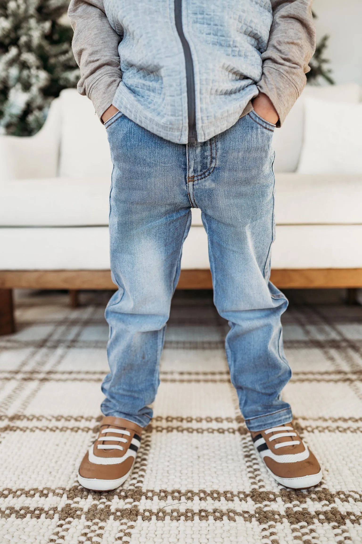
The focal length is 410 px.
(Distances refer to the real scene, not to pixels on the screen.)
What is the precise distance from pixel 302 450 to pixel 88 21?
690 millimetres

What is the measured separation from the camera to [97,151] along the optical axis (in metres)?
1.46

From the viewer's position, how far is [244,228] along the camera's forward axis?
57cm

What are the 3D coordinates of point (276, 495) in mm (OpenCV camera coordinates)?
(132, 308, 559)

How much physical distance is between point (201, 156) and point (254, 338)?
11.5 inches

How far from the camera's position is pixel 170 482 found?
1.93ft

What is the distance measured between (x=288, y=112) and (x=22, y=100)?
1.68 metres

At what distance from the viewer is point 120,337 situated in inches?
25.3

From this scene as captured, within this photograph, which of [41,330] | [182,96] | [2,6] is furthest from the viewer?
[2,6]

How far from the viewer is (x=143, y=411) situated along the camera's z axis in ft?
2.21

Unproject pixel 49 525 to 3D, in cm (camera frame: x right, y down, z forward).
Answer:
(-16, 32, 51)

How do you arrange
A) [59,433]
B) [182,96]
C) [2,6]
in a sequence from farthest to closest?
[2,6] → [59,433] → [182,96]

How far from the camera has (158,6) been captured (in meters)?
0.50

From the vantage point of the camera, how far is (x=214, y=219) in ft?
1.93

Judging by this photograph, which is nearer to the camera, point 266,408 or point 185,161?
point 185,161

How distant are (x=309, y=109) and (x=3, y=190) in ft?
3.29

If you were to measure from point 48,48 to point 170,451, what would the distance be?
1.85 metres

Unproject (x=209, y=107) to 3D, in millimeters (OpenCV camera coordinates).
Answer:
(34, -196, 484)

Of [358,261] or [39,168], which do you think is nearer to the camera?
[358,261]

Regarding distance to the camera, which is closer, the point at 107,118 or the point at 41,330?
the point at 107,118

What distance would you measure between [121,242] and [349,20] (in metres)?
1.89

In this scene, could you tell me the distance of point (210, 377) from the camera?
3.02 feet

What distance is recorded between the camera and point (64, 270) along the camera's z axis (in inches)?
40.8
